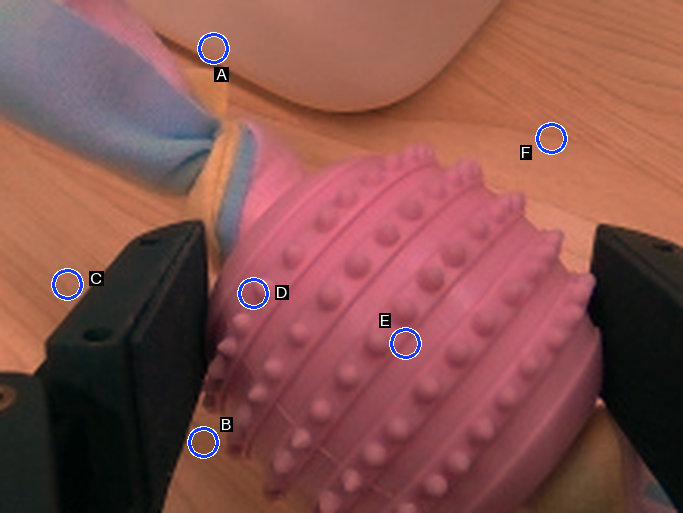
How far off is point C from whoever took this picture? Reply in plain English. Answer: Point C appears at a camera distance of 16.1 cm.
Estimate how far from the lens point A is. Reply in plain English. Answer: Measured from the camera, point A is 17.0 cm away.
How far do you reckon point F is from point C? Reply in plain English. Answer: Taking depth into account, point F and point C are 13.0 cm apart.
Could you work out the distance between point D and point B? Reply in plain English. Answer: The segment joining point D and point B has a length of 6.6 cm.
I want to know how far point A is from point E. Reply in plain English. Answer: In the real scene, point A and point E are separated by 11.6 cm, point to point.
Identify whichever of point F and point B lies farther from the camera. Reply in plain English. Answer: Depth comparison of point F and point B: the farther is point F.
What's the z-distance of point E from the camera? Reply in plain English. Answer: From the lens, point E is about 8.2 cm away.
